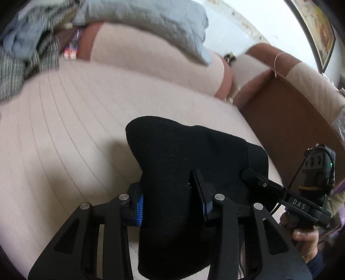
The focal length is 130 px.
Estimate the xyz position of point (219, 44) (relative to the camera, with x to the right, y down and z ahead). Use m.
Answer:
(0.324, -0.646, 0.675)

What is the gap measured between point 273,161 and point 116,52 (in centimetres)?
84.0

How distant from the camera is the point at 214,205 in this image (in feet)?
0.246

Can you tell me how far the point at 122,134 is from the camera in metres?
0.237

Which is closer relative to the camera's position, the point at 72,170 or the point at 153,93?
the point at 72,170

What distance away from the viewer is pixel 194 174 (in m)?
0.110

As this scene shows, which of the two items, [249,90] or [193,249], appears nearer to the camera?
[193,249]

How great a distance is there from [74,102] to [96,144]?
0.427 ft

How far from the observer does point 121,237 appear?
0.050 metres

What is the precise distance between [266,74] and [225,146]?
73.2 cm

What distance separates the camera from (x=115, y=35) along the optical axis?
1.217 feet

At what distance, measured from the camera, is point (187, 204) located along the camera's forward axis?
0.091 meters

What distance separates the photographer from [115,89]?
324mm

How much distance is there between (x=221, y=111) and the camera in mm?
534

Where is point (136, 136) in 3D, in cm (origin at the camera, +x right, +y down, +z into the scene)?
(-3.3, -0.5, 12.4)

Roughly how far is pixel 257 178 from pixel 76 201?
243 mm

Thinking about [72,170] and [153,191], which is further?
[72,170]
